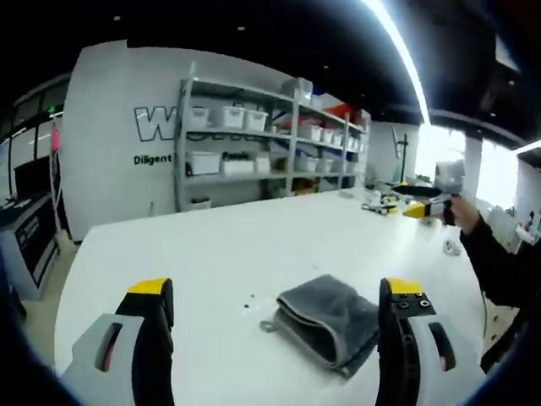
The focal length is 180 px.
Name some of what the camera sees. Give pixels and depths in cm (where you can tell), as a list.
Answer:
- white table [211,245]: 53.8 cm
- dark counter [30,241]
- folded grey towel [326,325]: 20.4 cm
- sleeve [499,262]

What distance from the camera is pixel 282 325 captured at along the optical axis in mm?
256

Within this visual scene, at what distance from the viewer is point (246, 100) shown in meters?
2.368

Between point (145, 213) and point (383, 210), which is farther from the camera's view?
point (145, 213)

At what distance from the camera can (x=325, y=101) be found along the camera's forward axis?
3.692 metres

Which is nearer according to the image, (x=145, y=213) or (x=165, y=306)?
(x=165, y=306)

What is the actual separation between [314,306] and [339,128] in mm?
4442

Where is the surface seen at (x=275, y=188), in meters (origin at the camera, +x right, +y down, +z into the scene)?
(0.044, -0.251, 3.201)

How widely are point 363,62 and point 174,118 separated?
10.168ft

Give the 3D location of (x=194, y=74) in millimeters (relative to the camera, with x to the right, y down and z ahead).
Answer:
(-1102, -1782, 1860)

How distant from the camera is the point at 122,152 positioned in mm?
1575

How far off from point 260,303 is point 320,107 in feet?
10.372

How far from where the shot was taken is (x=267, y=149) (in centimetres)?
302.9

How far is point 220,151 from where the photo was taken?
2502 millimetres

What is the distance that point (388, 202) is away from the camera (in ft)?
3.759

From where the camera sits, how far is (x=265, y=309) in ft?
1.049

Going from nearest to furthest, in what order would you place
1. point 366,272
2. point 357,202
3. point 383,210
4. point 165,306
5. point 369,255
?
point 165,306 → point 366,272 → point 369,255 → point 383,210 → point 357,202

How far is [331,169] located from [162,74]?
11.911 feet
